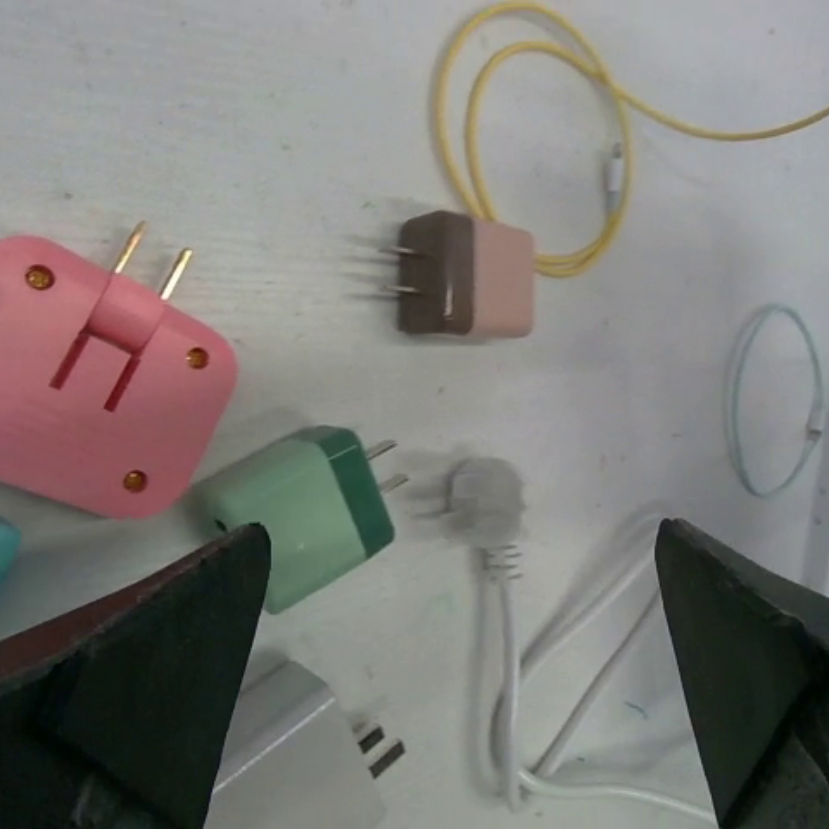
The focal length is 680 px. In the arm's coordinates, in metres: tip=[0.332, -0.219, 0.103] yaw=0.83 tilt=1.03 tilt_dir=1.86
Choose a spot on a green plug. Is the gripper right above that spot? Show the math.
Green plug: pixel (289, 518)
Where the gripper would land: (328, 500)
Offset right in the image ≈ -0.011 m
Offset up in the image ≈ -0.004 m
Image right, in the arm's axes = (cos(yaw), sin(yaw)) = (cos(0.83), sin(0.83)) = (0.675, 0.738)
Image up, in the arm's axes = (-sin(yaw), cos(yaw)) = (-0.738, 0.675)
Move = offset right × image right + offset up × image up = -0.011 × (0.675, 0.738) + (-0.004) × (-0.738, 0.675) = (-0.004, -0.011) m
Target = tip + move = (0.332, -0.219) + (-0.004, -0.011) = (0.328, -0.230) m
Length of the move = √((-0.004)² + (-0.011)²) = 0.012 m
Lined up (within 0.02 m)? 0.012 < 0.02, so yes
